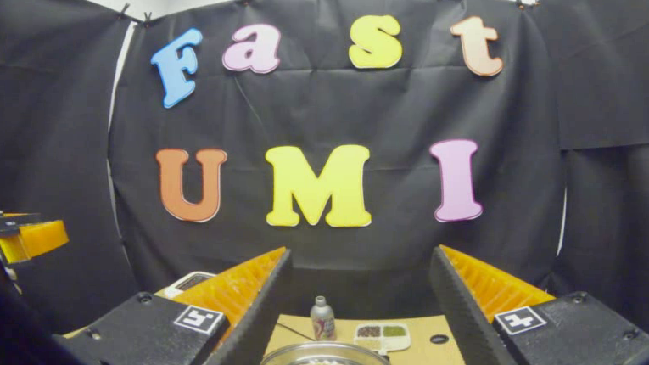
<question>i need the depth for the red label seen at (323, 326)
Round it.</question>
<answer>65 centimetres.</answer>
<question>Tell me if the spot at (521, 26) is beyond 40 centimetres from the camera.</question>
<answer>Yep.</answer>
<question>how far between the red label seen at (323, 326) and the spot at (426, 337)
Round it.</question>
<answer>30 centimetres.</answer>
